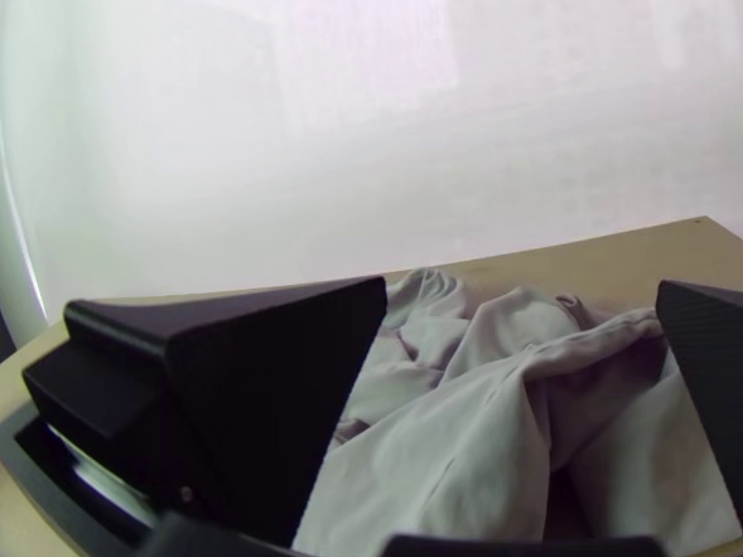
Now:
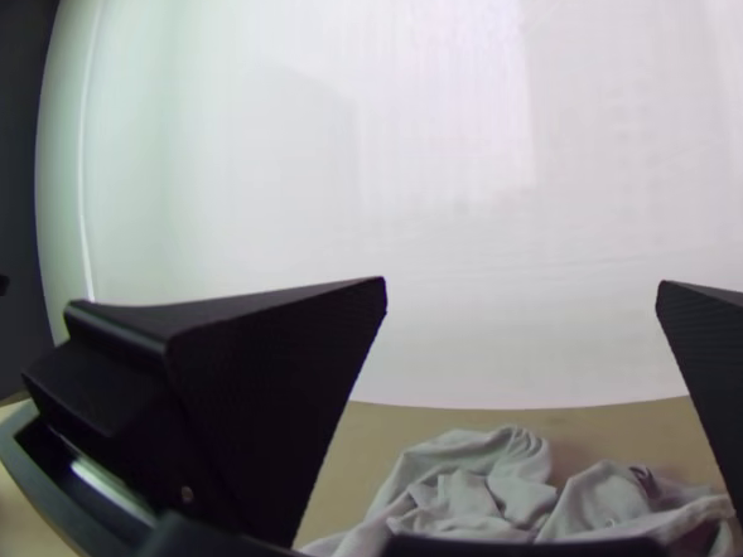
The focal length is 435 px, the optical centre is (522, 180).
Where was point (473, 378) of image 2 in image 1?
[387, 237]
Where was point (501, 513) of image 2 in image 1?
[413, 359]
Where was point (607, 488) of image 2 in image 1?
[526, 311]
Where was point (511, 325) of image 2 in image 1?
[419, 172]
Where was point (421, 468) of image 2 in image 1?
hidden
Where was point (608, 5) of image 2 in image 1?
out of view
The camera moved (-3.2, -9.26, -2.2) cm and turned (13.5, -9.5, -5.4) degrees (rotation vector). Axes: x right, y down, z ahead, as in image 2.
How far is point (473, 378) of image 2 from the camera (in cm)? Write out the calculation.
Match in image 1: (387, 237)
Lens distortion: too large to triangulate
Depth: about 59.8 cm
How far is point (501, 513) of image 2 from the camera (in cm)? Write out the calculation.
Match in image 1: (413, 359)
Lens distortion: too large to triangulate
Depth: about 29.5 cm
